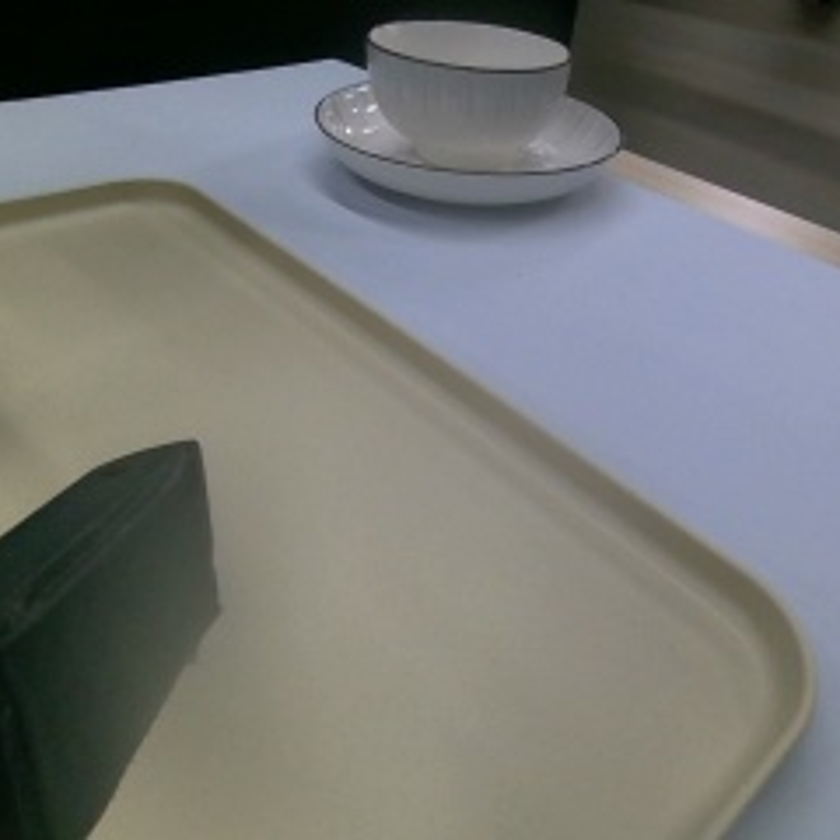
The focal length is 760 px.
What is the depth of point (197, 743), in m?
0.17
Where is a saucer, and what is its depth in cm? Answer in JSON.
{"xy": [351, 113], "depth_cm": 46.4}
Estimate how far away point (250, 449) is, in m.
0.24
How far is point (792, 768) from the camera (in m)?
0.18
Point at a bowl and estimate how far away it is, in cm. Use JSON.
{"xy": [463, 78], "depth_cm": 38.1}
